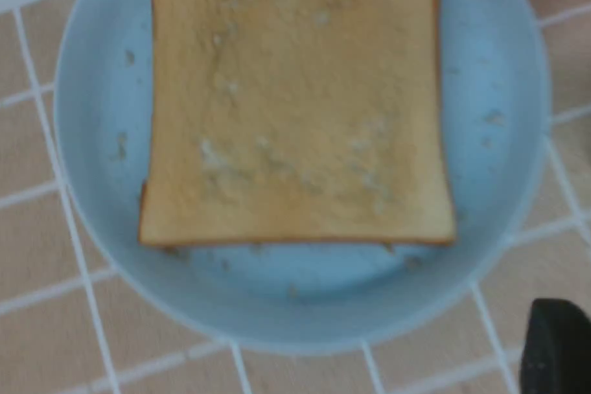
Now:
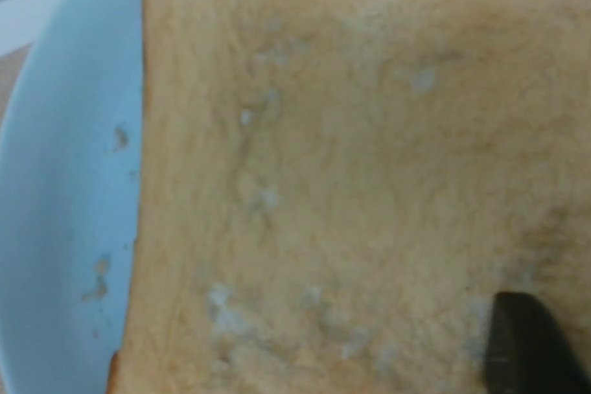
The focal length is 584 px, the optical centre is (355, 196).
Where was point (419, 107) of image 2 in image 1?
[318, 31]
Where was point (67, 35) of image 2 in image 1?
out of view
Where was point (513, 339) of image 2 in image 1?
on the gripper
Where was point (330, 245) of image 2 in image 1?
[270, 107]
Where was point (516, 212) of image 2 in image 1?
[370, 87]
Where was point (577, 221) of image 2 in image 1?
[400, 91]
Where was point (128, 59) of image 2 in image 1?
[134, 5]
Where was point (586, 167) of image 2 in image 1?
[405, 63]
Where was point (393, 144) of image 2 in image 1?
[304, 52]
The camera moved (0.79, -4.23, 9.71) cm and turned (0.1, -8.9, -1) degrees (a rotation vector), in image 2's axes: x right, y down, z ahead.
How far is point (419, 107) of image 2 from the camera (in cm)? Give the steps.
Same point in image 1: (318, 31)
Lens distortion: small
With the camera's turn undone = (318, 31) rotated by (-0.1, 8.9, 1) degrees = (412, 32)
Disparity in y = 32 - 107 = -75 px
Pixels from centre = 32 - 196 = -164 px
Depth = (focal length · move down - pixels from centre · move ahead) / disparity = (584 · (-4.23) - (-164) · 9.71) / (-75) = (-2470.32 - (-1592.44)) / (-75) = -877.88 / (-75) = 11.7 cm
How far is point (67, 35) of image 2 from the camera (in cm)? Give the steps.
Same point in image 1: out of view, so can't triangulate
Depth ≈ 14.4 cm
